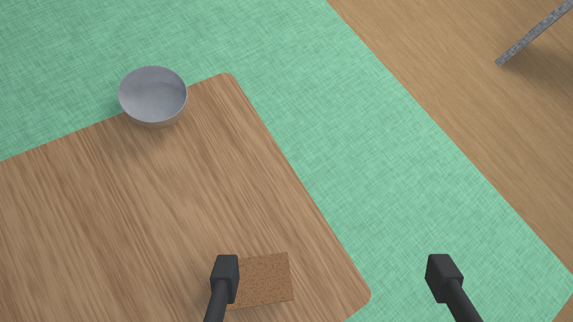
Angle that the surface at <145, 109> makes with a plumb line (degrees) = 90
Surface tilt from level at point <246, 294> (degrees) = 0
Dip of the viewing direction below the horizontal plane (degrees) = 66
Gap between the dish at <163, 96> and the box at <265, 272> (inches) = 7.4
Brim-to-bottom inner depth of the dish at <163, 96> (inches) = 1.1
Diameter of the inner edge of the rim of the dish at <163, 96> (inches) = 3.2
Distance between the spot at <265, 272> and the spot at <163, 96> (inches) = 11.0
